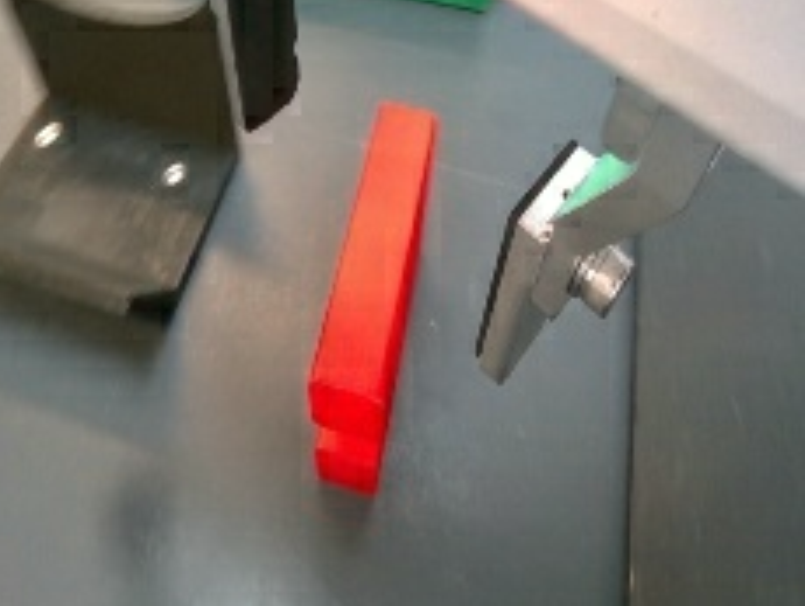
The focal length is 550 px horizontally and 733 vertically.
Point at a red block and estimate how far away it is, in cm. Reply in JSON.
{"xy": [362, 341], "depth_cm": 17.6}
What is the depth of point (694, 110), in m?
0.062
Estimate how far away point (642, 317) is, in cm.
24.4
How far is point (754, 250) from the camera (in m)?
0.216
